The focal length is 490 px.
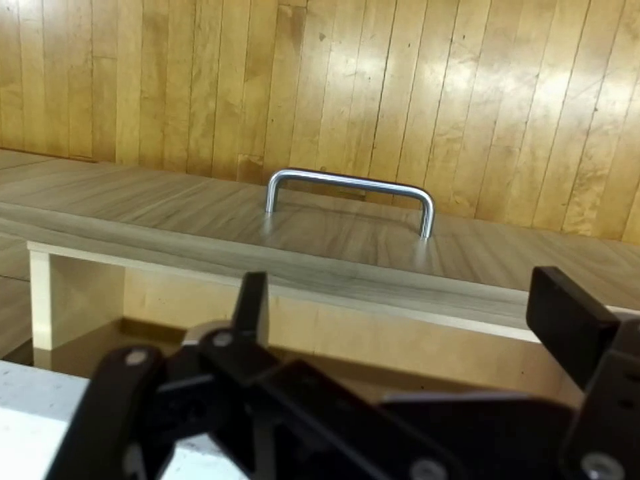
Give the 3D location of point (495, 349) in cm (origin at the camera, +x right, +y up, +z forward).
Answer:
(12.8, -8.0, 36.1)

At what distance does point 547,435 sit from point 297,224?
22.4cm

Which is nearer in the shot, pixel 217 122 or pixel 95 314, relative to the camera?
pixel 95 314

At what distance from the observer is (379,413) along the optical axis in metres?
0.081

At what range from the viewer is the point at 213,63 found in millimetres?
1017

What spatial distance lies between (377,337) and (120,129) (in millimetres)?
925

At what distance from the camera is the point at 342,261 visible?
246 mm

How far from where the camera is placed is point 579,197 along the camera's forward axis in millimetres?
996

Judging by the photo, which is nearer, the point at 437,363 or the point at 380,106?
the point at 437,363

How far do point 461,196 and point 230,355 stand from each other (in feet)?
3.212

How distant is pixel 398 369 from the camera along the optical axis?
37.6 cm

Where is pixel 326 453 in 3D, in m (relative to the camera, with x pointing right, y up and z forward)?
(0.001, -0.034, 0.079)

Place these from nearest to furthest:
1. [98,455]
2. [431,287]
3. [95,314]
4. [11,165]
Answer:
1. [98,455]
2. [431,287]
3. [95,314]
4. [11,165]

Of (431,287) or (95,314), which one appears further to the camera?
(95,314)

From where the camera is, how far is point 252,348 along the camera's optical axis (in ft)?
0.352

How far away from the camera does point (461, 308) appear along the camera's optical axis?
24.3 cm

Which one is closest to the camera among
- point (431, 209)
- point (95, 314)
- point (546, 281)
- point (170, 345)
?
point (546, 281)

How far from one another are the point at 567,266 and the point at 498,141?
2.495ft

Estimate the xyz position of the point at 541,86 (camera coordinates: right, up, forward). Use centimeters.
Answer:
(42.6, 29.7, 94.9)

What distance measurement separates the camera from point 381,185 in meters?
0.307

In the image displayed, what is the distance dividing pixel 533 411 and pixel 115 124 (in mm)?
1147

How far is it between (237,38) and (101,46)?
0.308 metres

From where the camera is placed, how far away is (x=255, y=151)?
105.6 cm
